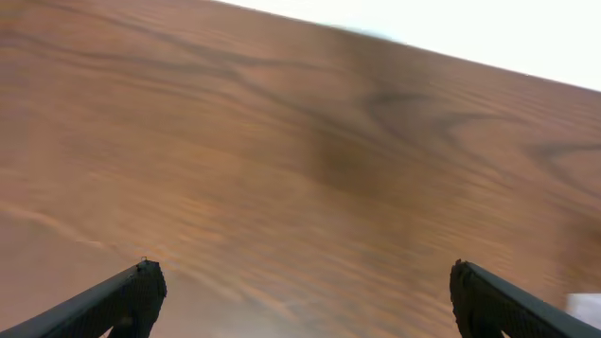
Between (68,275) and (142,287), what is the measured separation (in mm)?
323

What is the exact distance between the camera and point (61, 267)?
327 mm

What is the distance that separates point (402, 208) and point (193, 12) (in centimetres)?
38.1

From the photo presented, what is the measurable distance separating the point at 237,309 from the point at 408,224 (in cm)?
19.7

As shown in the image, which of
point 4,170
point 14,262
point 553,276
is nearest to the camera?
point 553,276

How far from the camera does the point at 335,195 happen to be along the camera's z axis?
0.340 m

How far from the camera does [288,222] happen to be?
0.333 meters

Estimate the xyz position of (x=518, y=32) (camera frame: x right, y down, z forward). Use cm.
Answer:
(23.2, -14.5, 32.2)

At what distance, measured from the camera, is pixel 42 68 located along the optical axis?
41.1 cm

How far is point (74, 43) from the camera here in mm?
422

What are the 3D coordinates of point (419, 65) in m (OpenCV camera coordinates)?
(0.151, -0.130, 0.386)

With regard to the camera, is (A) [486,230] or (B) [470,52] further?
(B) [470,52]

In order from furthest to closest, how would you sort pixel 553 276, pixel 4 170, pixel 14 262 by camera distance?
pixel 4 170
pixel 14 262
pixel 553 276

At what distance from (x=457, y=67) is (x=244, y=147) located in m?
0.283

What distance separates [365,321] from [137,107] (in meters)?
0.362

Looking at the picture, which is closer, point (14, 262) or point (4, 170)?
point (14, 262)

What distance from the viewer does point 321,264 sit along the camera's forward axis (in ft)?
1.042

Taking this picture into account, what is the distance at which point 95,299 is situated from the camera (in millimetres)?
68

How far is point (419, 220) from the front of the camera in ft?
1.075

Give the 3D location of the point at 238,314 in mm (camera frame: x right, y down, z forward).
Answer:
(-62, 146, 306)

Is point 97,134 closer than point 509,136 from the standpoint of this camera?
No

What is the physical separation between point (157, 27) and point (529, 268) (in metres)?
0.535

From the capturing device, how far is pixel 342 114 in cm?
37.0
